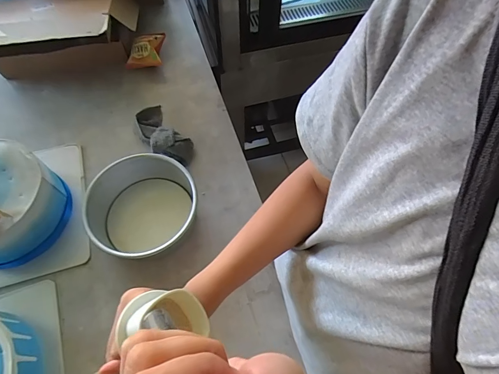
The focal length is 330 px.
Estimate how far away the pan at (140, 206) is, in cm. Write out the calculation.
Edges: (83, 206), (196, 206)
Physical size ≈ 20.3 cm
Size in the image = 196 - 83 = 113 px
Distance from the camera = focal length * physical size / size in the image = 330 * 20.3 / 113 = 59.3 cm
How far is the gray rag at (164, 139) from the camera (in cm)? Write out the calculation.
Edges: (140, 110), (188, 165)
Physical size ≈ 15.2 cm
Size in the image = sqrt((188 - 140)^2 + (165 - 110)^2) = 73 px
Distance from the camera = focal length * physical size / size in the image = 330 * 15.2 / 73 = 68.7 cm
